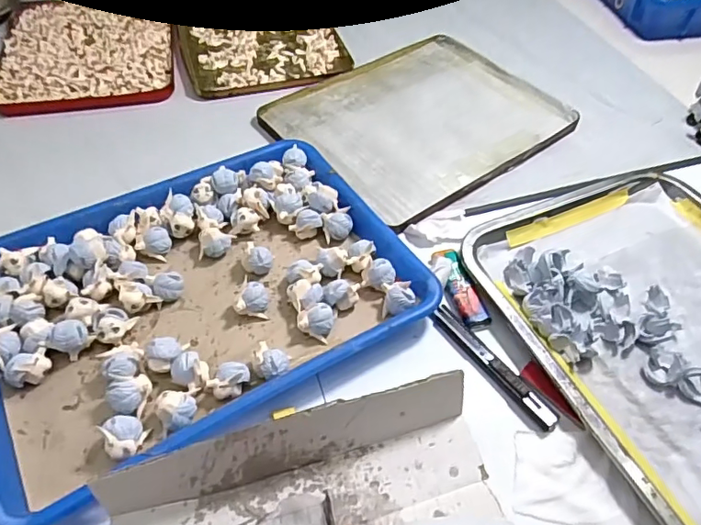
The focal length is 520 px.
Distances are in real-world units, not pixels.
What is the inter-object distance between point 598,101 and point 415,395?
0.46 meters

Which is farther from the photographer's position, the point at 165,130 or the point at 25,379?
the point at 165,130

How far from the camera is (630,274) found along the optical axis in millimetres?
452

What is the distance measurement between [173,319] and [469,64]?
47.8 centimetres

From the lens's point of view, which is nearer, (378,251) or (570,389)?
(570,389)

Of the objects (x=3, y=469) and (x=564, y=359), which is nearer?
(x=3, y=469)

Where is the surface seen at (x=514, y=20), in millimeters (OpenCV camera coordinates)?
(234, -343, 737)

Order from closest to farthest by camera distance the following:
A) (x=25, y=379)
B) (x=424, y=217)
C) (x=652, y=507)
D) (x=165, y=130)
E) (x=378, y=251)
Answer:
1. (x=652, y=507)
2. (x=25, y=379)
3. (x=378, y=251)
4. (x=424, y=217)
5. (x=165, y=130)

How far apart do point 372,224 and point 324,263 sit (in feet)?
0.19

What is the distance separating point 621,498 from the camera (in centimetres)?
33.8

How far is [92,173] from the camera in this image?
530mm

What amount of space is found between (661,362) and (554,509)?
146mm

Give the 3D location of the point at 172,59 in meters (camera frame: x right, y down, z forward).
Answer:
(-0.215, -0.246, 0.638)

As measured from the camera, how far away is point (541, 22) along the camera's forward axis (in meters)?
0.73

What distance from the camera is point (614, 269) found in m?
0.45

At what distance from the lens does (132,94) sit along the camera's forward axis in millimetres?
604

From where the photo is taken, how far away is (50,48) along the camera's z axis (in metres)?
0.64

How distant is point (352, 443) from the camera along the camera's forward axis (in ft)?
1.13

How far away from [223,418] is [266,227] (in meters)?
0.20

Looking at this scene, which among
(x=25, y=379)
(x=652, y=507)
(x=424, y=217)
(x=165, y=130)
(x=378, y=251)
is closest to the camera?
(x=652, y=507)

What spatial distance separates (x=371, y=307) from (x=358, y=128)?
235mm

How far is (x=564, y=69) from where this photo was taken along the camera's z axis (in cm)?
65.7

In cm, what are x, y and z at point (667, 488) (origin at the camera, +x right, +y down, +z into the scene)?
(20.8, 14.9, 33.8)
